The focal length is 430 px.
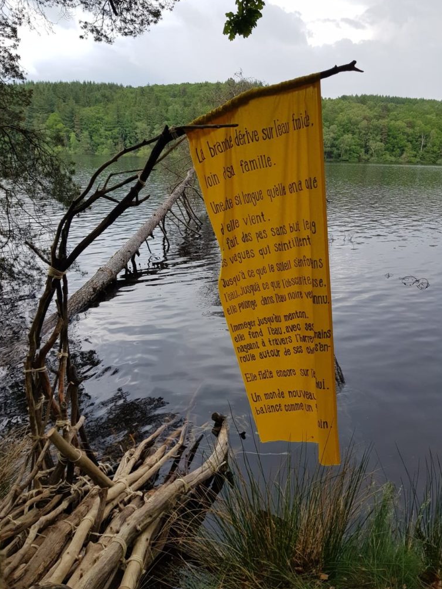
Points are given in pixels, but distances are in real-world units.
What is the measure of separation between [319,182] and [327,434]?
1.73 meters

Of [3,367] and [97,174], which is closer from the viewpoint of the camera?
[97,174]

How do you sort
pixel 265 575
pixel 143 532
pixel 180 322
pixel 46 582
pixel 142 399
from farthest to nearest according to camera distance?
1. pixel 180 322
2. pixel 142 399
3. pixel 143 532
4. pixel 265 575
5. pixel 46 582

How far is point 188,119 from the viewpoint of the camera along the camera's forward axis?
30.6 m

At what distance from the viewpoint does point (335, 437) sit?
3.04m

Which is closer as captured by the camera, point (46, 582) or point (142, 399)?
point (46, 582)

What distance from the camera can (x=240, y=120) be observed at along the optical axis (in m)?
2.85

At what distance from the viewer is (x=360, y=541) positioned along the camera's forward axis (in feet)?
11.0

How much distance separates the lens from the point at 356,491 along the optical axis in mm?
3854

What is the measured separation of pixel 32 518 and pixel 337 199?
37.8 meters

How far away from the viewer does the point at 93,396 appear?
794cm

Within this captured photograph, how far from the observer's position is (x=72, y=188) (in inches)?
461

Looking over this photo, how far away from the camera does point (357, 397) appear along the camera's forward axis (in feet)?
25.3

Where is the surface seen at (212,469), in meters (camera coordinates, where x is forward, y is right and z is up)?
(4.77, -0.09, -1.92)

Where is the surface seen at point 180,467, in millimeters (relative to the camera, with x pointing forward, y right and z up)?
(5660, -533, -2253)

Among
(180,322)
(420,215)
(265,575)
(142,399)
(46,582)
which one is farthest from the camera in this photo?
(420,215)

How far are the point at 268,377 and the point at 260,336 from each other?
31cm

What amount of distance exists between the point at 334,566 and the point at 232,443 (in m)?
3.31

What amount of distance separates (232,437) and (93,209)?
95.3ft

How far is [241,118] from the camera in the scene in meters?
2.84

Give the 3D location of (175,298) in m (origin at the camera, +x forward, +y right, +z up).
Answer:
(13.87, -1.46, -0.11)

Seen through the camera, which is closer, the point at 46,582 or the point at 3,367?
the point at 46,582

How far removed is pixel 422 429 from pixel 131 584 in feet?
17.4
